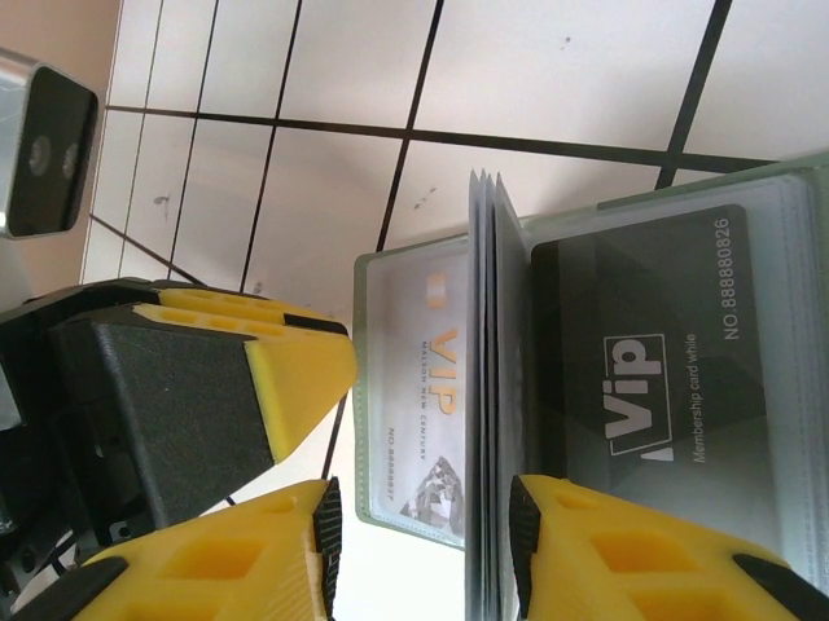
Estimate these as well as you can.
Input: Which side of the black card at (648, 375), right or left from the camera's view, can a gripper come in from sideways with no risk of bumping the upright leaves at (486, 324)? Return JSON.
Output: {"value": "right"}
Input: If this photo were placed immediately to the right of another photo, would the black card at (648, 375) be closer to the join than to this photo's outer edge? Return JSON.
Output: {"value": "no"}
